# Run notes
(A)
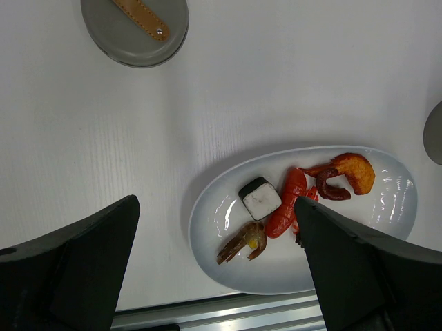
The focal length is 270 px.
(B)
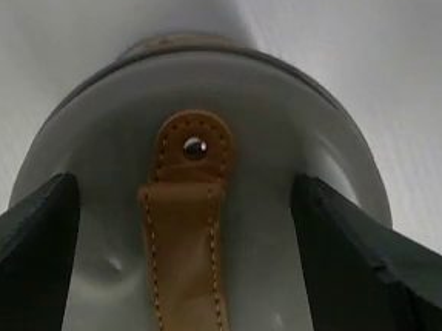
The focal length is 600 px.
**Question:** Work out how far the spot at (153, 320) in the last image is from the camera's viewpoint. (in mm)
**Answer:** 162 millimeters

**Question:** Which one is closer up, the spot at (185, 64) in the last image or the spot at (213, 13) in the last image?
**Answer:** The spot at (185, 64) in the last image

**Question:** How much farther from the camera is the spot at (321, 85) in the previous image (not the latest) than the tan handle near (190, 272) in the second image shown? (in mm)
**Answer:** 191 millimeters

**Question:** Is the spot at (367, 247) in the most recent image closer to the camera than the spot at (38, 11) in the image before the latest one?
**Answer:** Yes

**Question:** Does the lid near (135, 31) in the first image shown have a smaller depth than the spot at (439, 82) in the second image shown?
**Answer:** Yes

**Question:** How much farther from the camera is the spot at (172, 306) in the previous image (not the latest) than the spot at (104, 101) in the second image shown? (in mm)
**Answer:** 224 millimeters

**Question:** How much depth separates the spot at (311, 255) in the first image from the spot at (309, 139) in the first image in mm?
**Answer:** 229 millimeters

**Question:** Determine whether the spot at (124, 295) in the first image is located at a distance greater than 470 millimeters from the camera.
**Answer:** No

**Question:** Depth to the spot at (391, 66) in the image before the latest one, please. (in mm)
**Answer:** 359 millimeters

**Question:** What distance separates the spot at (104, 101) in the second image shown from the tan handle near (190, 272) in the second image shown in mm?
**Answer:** 48 millimeters

